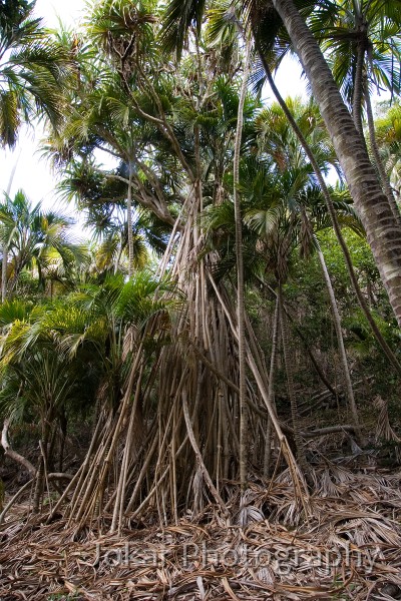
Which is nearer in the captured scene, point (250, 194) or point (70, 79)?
point (250, 194)

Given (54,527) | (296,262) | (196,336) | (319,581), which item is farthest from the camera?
(296,262)

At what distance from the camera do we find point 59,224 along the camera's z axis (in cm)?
830

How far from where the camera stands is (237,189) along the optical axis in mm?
4742

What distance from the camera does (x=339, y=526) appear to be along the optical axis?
3324 millimetres

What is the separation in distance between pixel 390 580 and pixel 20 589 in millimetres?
2652

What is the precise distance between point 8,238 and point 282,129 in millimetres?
5078

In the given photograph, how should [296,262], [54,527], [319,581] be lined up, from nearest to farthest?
1. [319,581]
2. [54,527]
3. [296,262]

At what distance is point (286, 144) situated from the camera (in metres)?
6.72

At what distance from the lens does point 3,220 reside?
7676 millimetres

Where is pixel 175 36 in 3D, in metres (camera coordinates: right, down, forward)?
(-0.27, -2.90, 4.63)

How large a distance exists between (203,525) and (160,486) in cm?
65

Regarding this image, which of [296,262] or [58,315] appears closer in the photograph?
[58,315]

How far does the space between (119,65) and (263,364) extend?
14.9 feet

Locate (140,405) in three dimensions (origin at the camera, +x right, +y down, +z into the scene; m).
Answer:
(-0.72, 1.27, 5.11)

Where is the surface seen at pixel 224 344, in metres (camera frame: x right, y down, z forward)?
(0.32, 0.59, 5.69)

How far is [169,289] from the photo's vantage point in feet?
16.4

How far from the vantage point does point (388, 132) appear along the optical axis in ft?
31.4

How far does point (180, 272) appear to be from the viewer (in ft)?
19.9

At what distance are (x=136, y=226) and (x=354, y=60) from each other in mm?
5055

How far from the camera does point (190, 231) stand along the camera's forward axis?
6477mm

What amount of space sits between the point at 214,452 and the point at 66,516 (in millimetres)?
1740

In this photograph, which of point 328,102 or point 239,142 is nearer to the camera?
point 328,102
